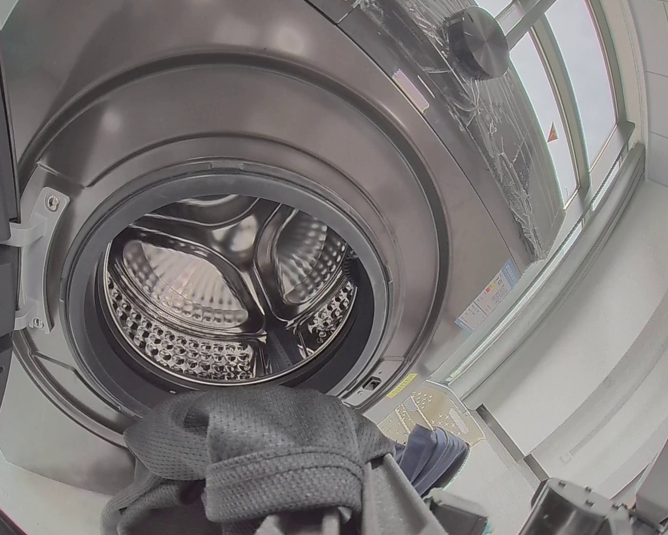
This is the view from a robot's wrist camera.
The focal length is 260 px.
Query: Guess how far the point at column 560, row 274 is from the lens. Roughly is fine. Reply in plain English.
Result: Somewhere near 164cm.
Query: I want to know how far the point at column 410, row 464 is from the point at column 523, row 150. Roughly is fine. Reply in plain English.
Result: Estimated: 65cm.
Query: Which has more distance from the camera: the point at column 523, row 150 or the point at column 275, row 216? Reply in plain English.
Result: The point at column 275, row 216 is further.
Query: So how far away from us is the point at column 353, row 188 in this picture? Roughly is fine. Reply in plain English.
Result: I'd say 20cm.
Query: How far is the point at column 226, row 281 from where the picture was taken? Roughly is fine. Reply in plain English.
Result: Roughly 50cm from the viewpoint.
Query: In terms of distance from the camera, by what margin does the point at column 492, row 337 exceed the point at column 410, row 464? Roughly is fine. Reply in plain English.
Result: Around 125cm deeper.
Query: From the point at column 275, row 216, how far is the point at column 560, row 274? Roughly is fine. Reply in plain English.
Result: My estimate is 222cm.
